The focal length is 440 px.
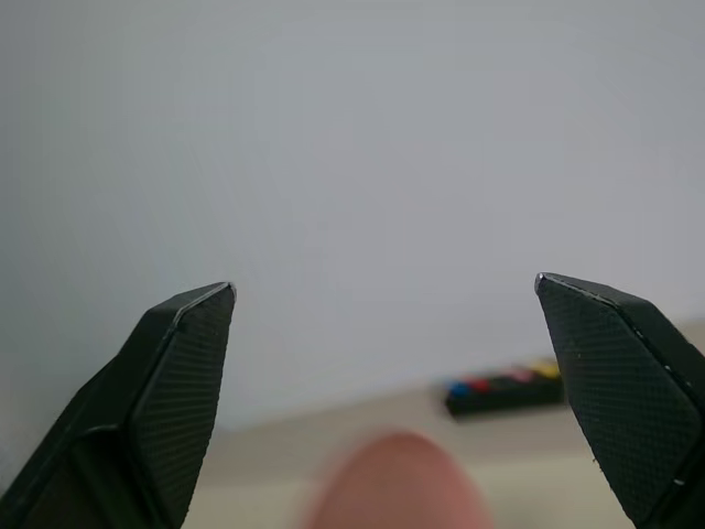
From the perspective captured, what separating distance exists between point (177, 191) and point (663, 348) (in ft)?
2.683

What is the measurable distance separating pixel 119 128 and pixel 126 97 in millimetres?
56

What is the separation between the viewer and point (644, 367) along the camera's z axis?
0.217ft

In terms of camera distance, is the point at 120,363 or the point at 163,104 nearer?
the point at 120,363

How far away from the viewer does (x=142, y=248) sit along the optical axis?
32.86 inches

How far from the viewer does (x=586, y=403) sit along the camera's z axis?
0.274ft

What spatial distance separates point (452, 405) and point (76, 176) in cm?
79.4

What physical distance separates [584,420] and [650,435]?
0.020m

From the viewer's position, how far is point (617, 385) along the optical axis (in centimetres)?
7.3

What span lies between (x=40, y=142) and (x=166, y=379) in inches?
38.73

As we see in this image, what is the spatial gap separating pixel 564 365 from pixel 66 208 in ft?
3.216

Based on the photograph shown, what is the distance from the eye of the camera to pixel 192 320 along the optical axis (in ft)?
0.246

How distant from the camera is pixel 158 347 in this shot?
6.6 cm

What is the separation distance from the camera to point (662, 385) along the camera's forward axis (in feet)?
0.205

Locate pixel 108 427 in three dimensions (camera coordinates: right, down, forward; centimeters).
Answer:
(-3.1, 2.1, 5.5)

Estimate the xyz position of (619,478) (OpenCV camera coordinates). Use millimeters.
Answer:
(47, 37, 73)

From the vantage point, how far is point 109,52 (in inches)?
30.12

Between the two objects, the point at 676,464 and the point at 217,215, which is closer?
the point at 676,464

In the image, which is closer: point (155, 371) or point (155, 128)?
point (155, 371)

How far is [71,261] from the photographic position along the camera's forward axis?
89.3 cm

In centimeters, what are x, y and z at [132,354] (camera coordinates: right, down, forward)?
(-3.2, 1.4, 6.5)
